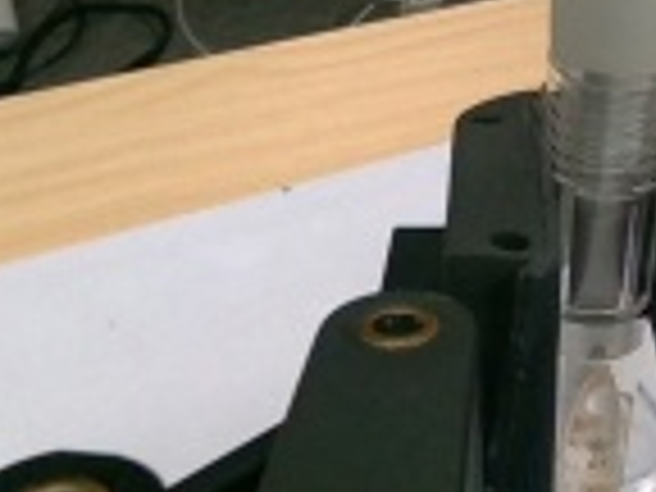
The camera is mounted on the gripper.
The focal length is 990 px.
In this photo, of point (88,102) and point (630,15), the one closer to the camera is point (630,15).
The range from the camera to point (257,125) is 41.7 centimetres.
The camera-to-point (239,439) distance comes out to 30.4 centimetres.
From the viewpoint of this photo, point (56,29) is 138.3 centimetres away.
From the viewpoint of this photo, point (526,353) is 7.9 centimetres away.
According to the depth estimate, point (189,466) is 29.9 centimetres from the camera.
